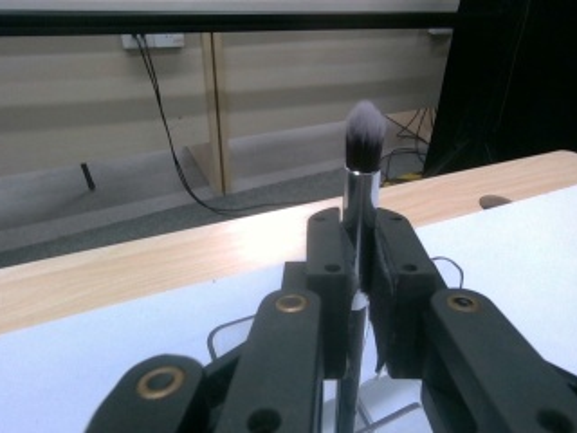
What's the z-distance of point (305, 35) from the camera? approx. 54.8 inches
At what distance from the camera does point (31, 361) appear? approx. 10.3 inches
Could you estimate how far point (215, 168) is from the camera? approx. 60.8 inches
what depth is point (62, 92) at approx. 45.7 inches
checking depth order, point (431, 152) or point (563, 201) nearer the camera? point (563, 201)
